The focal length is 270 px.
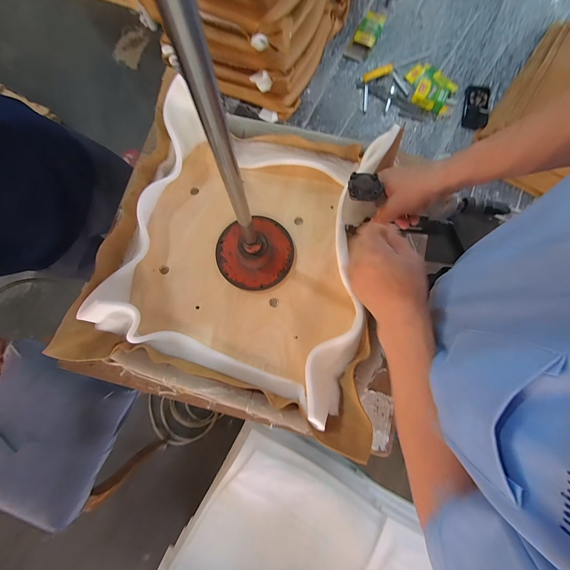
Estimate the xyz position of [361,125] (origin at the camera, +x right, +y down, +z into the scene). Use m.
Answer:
(0.273, -0.570, 0.977)

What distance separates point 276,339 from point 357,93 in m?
0.971

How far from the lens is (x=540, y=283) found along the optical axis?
20.4 centimetres

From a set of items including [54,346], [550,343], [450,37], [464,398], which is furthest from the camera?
[450,37]

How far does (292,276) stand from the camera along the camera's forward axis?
0.519 metres

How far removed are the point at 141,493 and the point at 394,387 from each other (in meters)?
1.866

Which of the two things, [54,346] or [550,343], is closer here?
[550,343]

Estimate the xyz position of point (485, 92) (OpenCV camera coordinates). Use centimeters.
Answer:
(71.2, -68.4, 97.0)

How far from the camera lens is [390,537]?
918mm

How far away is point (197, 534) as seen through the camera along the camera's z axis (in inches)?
36.10

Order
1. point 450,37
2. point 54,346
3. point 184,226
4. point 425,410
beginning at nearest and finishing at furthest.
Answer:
point 425,410 → point 54,346 → point 184,226 → point 450,37

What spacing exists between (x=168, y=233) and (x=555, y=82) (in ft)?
4.231

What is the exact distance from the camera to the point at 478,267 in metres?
0.287

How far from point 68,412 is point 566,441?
1.175 m

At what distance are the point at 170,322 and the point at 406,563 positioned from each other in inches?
42.83

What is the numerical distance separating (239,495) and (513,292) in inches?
43.10

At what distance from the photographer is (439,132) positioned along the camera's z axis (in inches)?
37.93

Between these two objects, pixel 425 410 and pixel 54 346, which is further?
pixel 54 346

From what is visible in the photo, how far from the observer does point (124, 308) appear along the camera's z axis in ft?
1.465

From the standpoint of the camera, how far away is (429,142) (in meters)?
0.963

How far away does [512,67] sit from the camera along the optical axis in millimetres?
983

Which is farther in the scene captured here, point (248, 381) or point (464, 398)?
point (248, 381)

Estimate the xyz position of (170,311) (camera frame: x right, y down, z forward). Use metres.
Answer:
(-0.215, 0.050, 0.510)
